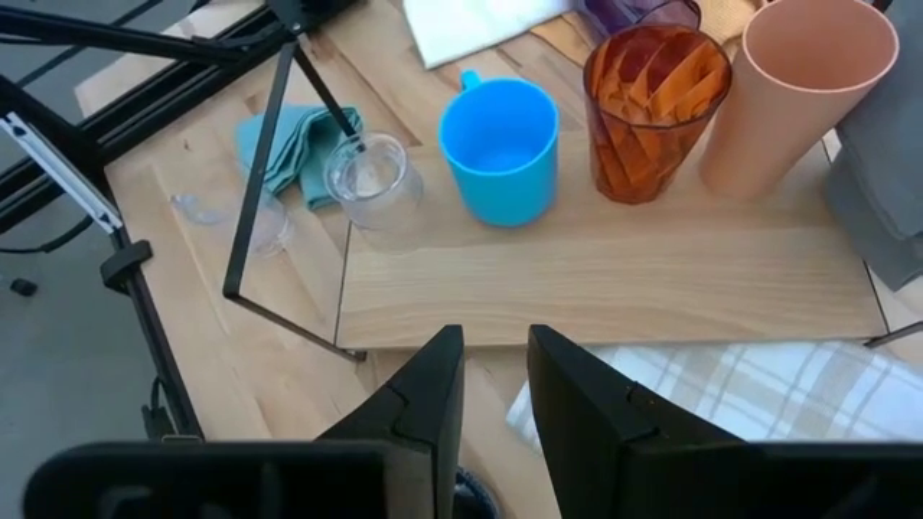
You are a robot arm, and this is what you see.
Which horizontal direction in the camera image points from the amber cup seen at column 658, row 69 toward the blue mug: right or left?
left
Using column numbers that increase to the right, is the column of the tan cup seen at column 818, row 52 the smaller number compared with the blue mug?
no
